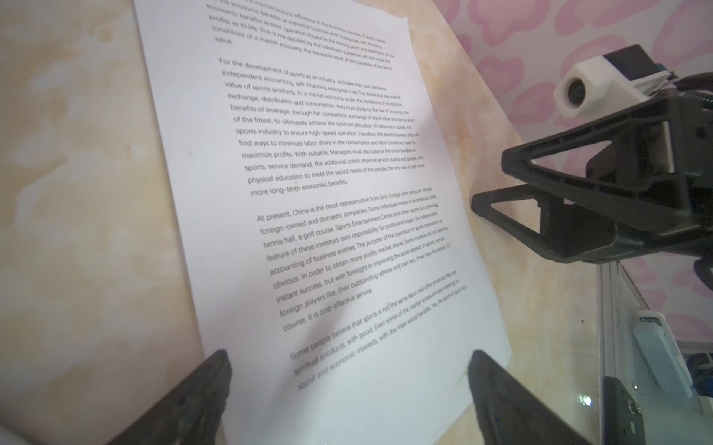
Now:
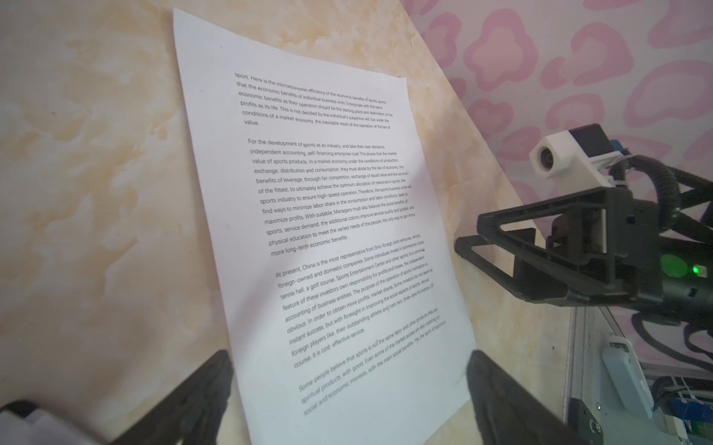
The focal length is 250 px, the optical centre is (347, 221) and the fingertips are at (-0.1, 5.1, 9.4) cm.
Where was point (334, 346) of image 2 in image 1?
[336, 308]
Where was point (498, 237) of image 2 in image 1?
[529, 172]
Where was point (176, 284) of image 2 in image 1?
[121, 219]
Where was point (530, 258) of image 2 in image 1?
[572, 192]
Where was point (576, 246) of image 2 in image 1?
[630, 171]
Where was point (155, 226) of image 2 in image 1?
[93, 145]
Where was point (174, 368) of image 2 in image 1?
[121, 325]
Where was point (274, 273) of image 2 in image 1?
[255, 216]
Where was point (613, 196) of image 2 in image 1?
[676, 105]
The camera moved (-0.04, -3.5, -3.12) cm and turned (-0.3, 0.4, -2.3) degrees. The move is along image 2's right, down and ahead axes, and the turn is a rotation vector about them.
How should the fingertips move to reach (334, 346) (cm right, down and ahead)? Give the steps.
Same point in image 1: (336, 308)
Lens distortion: small, but non-square pixels can throw off triangulation
Depth ≈ 16.5 cm
Right of the camera ≈ -0.8 cm
Down from the camera ≈ 7.7 cm
From the fingertips = (right, down, depth) − fingertips = (-0.8, 7.7, 16.5) − (-0.1, 5.1, 9.4) = (-0.7, 2.6, 7.1) cm
If I closed now, would that point be between the fingertips? no
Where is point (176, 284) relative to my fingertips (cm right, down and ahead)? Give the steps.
Same point in image 1: (121, 219)
Lens distortion: small
With the camera's turn undone = (121, 219) rotated by (0.3, -0.4, 2.3) degrees = (118, 209)
Parallax in y = 209 − 284 = -75 px
Pixels from centre = 209 − 221 = -12 px
Depth = (focal length × move down − pixels from centre × move ahead) / parallax = (250 × (-3.5) − (-12) × (-3.12)) / (-75) = (-875 − 37.44) / (-75) = -912.44 / (-75) = 12.2 cm
Right of the camera ≈ -8.4 cm
Down from the camera ≈ 2.9 cm
From the fingertips = (right, down, depth) − fingertips = (-8.4, 2.9, 12.2) − (-0.1, 5.1, 9.4) = (-8.3, -2.2, 2.8) cm
If I closed now, would that point be between the fingertips? no
